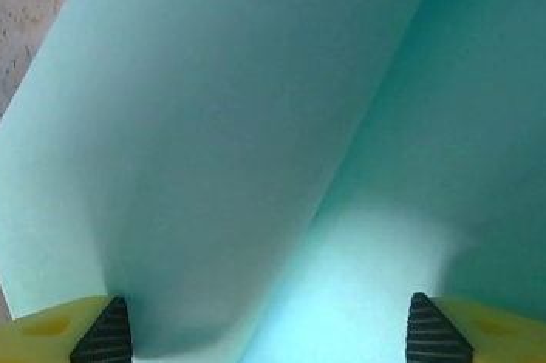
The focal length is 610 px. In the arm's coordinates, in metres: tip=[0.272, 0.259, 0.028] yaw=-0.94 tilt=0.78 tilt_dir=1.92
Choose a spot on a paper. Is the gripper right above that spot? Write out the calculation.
Paper: at (167, 149)
Where the gripper would land: (349, 273)
Offset right in the image ≈ -0.018 m
Offset up in the image ≈ 0.027 m
Image right, in the arm's axes = (cos(yaw), sin(yaw)) = (cos(-0.94), sin(-0.94)) = (0.590, -0.808)
Image up, in the arm's axes = (-sin(yaw), cos(yaw)) = (0.808, 0.590)
Move = offset right × image right + offset up × image up = -0.018 × (0.590, -0.808) + 0.027 × (0.808, 0.590) = (0.011, 0.030) m
Target = tip + move = (0.272, 0.259) + (0.011, 0.030) = (0.283, 0.289) m
Length of the move = √(0.011² + 0.030²) = 0.032 m
Lined up (within 0.02 m)? 0.032 ≥ 0.02, so no
